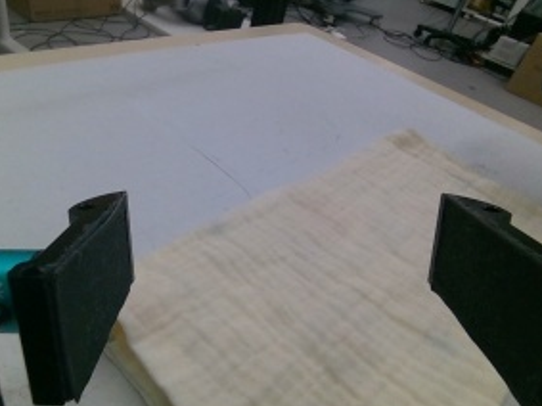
Q1. Tell me if point x=487, y=73 is beyond 7 meters from the camera. (Y/N)
A1. N

Q2. Tell me if the cloth at x=332, y=292 is beyond 0.4 meters from the camera. (Y/N)
A2. N

Q3. Tell me if point x=106, y=12 is beyond 3 meters from the camera. (Y/N)
A3. N

Q4. Tell me if point x=395, y=173 is beyond 0.67 meters from the camera. (Y/N)
A4. N

